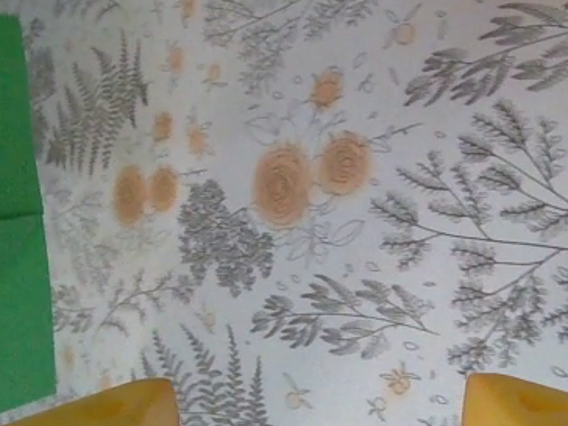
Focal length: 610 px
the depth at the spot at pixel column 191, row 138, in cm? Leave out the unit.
36.7
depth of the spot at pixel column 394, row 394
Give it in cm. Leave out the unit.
25.7
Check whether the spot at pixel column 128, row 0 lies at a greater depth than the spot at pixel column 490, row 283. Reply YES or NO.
YES
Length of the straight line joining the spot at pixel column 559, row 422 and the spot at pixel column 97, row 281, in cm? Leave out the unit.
40.5
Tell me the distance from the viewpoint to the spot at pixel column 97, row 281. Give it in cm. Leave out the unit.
44.2
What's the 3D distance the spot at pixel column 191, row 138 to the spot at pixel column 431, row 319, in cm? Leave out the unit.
18.9
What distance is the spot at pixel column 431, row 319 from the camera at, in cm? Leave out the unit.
24.5
